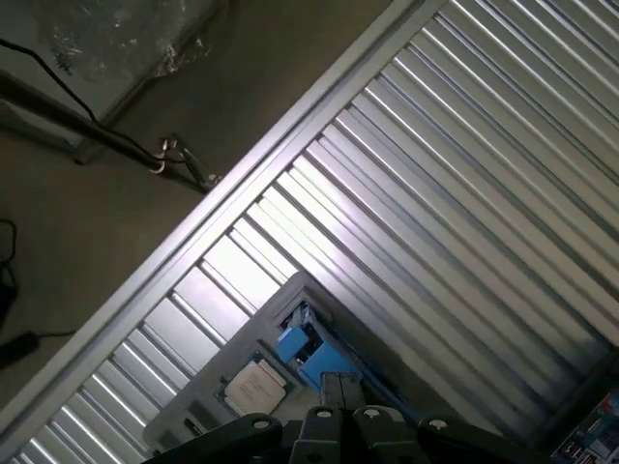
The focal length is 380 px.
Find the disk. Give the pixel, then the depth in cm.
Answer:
[302,346], 18.3 cm

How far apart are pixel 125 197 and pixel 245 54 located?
58.4cm

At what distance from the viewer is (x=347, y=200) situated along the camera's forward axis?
350 mm

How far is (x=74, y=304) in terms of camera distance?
1165 mm

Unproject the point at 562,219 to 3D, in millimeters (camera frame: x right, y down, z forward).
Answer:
(232, -15, 345)

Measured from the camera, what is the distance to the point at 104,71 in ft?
3.473

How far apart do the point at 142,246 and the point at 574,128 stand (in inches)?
44.31

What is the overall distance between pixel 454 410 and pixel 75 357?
347 mm

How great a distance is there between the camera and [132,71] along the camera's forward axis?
3.536 ft

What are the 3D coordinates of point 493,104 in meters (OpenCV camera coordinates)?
(0.173, -0.123, 0.353)

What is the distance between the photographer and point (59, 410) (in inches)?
13.55

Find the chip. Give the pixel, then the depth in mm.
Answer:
(252,388), 319 mm

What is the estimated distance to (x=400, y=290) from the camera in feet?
1.129

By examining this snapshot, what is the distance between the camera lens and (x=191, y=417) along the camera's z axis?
1.017 feet

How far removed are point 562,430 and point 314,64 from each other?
1133mm

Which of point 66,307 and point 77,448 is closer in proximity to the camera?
point 77,448

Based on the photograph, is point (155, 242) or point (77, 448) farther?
point (155, 242)

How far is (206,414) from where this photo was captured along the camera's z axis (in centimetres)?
32.8

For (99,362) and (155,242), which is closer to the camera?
(99,362)
